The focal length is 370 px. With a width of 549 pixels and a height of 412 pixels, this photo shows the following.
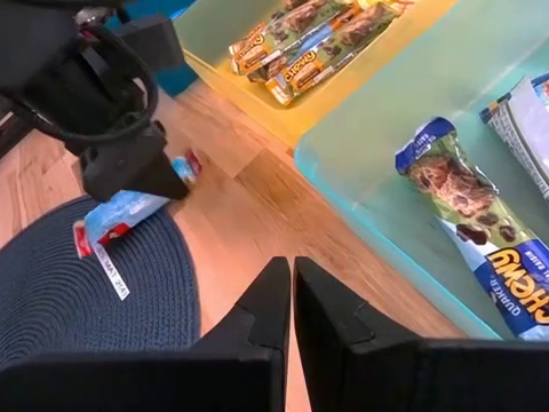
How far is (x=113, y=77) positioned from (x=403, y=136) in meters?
0.198

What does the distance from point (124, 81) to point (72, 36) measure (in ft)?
0.272

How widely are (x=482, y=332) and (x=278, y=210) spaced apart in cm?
15.0

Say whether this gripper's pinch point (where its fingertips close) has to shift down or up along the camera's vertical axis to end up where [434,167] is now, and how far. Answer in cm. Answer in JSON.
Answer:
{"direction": "up", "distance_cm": 3.9}

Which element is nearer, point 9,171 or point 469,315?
point 469,315

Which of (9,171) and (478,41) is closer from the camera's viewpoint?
(478,41)

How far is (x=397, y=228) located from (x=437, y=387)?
0.193 m

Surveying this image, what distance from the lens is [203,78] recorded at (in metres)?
0.398

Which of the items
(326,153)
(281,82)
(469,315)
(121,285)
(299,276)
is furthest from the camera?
(281,82)

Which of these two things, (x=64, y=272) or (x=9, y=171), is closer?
(x=64, y=272)

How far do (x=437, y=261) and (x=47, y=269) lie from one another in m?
0.354

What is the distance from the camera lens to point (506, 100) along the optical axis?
0.215 m

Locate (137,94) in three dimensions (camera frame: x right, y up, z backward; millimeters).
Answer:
(-98, 80, -259)

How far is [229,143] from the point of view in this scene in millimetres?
341

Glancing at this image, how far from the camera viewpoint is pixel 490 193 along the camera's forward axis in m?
0.189

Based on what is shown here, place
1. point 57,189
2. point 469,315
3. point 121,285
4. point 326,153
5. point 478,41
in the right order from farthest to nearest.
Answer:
1. point 57,189
2. point 121,285
3. point 478,41
4. point 326,153
5. point 469,315

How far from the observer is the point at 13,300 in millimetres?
356

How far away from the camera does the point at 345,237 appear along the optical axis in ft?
0.770

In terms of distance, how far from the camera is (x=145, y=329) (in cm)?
26.3

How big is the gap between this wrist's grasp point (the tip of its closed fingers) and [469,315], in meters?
0.091

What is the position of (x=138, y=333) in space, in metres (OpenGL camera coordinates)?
(-0.099, -0.093, -0.263)

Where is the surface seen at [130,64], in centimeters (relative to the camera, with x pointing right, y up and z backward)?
(-9.8, 9.6, -24.6)

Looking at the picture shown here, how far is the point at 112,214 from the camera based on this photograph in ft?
1.046

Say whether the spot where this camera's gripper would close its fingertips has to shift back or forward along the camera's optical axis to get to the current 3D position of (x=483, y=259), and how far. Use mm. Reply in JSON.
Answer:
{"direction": "forward", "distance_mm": 64}

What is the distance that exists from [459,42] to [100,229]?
303 mm

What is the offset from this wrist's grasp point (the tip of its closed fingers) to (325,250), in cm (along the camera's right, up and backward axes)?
(2.7, -1.0, -12.6)

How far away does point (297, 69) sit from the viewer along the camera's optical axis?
32.4 cm
